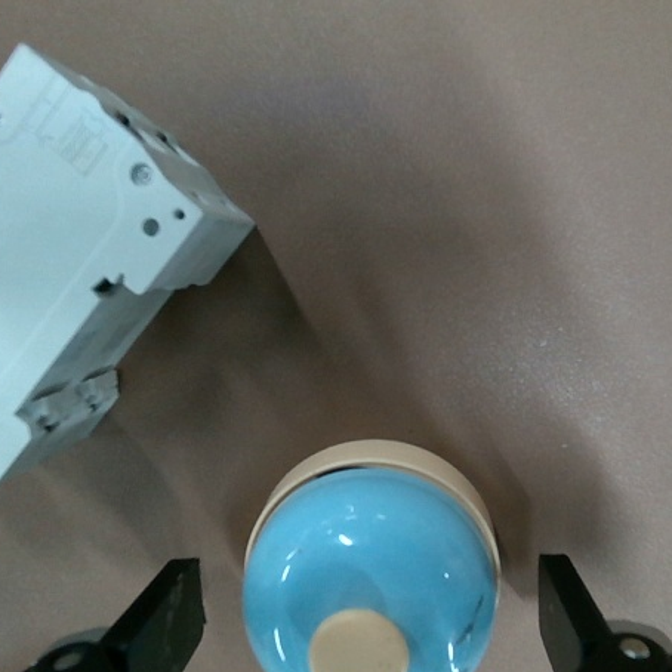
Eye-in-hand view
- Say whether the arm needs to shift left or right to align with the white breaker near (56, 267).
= left
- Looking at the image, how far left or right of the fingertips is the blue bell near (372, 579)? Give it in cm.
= 0.3 to the right
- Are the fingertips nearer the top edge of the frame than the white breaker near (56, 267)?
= no
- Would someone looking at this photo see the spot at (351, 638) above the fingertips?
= no
